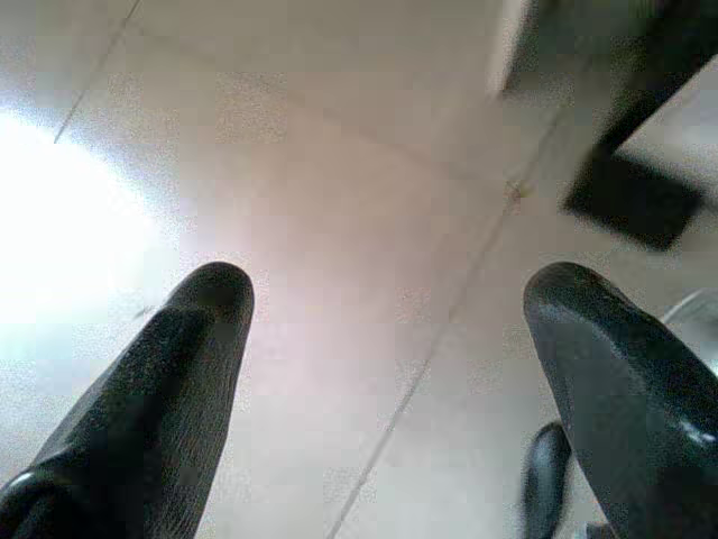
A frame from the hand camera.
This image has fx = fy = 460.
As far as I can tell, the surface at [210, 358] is 2.8 inches from the camera.
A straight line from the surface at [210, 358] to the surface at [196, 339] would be 0.2 inches long.
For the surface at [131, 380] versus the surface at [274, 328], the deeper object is the surface at [274, 328].
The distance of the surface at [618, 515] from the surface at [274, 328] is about 20.9 inches.
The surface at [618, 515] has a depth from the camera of 2.8 inches.
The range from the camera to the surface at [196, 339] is 2.7 inches.
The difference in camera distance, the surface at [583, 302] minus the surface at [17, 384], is -21.2 inches.
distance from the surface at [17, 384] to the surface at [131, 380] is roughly 28.4 inches
